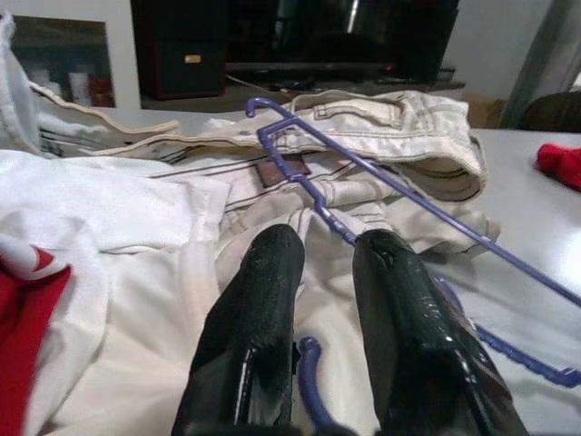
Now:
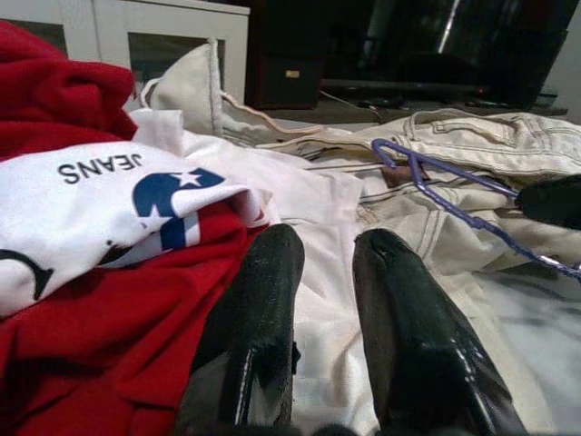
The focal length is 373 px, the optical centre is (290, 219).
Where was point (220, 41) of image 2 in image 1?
[97, 23]
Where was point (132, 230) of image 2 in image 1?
out of view
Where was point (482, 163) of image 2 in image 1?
[364, 151]
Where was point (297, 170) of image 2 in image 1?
[141, 180]
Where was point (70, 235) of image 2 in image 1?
out of view
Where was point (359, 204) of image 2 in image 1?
[226, 213]
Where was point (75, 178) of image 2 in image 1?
out of view
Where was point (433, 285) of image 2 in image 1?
on the gripper
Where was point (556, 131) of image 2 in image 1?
[439, 109]
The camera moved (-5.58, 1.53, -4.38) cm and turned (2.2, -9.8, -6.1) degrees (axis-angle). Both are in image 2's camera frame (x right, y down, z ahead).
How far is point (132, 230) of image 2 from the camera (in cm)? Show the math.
In image 1: out of view, so can't triangulate
Depth by eye ≈ 13.4 cm
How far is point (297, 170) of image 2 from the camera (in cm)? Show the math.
In image 1: (141, 180)
Lens distortion: small
Corrected for the turn = (141, 180) rotated by (-2.2, 9.8, 6.1) degrees = (215, 185)
Disparity in x = 215 - 297 = -82 px
Pixels from centre = 215 - 290 = -75 px
Depth = (focal length × move right - pixels from centre × move ahead) / disparity = (373 × (-5.58) - (-75) × (-4.38)) / (-82) = (-2081.34 - 328.5) / (-82) = -2409.84 / (-82) = 29.4 cm
